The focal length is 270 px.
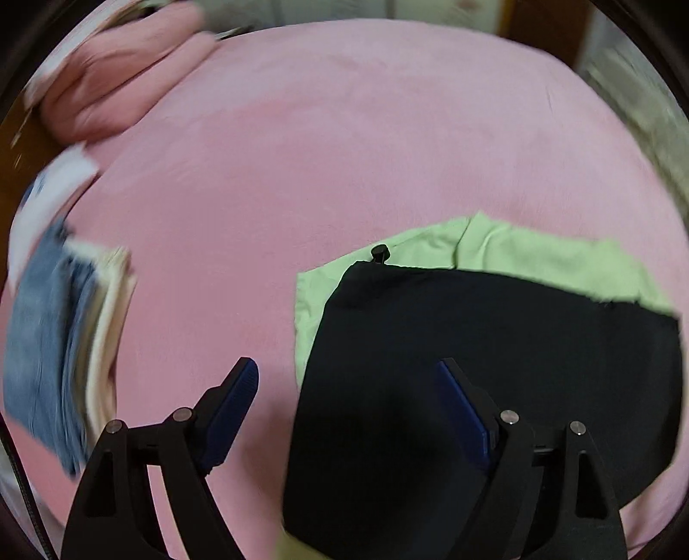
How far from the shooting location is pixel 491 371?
0.160 metres

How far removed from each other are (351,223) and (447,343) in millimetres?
129

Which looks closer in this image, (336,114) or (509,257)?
(509,257)

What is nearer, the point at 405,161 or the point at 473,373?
the point at 473,373

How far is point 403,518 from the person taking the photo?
0.431 feet

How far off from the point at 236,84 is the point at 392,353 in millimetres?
571

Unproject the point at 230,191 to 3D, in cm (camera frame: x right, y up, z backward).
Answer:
(-12.6, 11.4, -26.2)

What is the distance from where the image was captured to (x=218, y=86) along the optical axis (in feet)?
1.313

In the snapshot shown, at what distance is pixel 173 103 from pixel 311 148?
487 millimetres

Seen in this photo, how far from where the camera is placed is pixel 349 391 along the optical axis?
172 mm

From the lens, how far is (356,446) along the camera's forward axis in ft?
0.519

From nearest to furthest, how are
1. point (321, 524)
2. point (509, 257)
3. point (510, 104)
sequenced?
1. point (321, 524)
2. point (509, 257)
3. point (510, 104)

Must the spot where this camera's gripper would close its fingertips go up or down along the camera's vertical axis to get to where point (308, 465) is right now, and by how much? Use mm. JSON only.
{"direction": "down", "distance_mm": 83}

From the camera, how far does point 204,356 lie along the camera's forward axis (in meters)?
0.199

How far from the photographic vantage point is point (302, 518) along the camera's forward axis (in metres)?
0.143

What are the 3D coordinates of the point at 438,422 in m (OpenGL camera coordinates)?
(0.060, -0.082, -0.152)

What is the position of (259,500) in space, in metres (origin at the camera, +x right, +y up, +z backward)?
(-0.065, -0.156, -0.153)

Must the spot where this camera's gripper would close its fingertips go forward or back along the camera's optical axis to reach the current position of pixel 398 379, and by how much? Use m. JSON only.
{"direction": "forward", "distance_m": 0.037}

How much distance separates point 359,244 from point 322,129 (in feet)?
0.587

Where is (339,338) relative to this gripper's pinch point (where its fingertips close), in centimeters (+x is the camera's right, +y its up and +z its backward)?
(-0.4, 0.5, -5.7)

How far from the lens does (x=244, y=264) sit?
22.6 centimetres

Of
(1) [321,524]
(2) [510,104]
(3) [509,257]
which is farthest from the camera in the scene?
(2) [510,104]

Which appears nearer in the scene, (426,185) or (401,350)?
(401,350)

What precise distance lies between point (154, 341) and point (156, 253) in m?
0.101

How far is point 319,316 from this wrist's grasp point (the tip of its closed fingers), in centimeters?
7.3

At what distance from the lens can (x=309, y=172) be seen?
25.9 cm
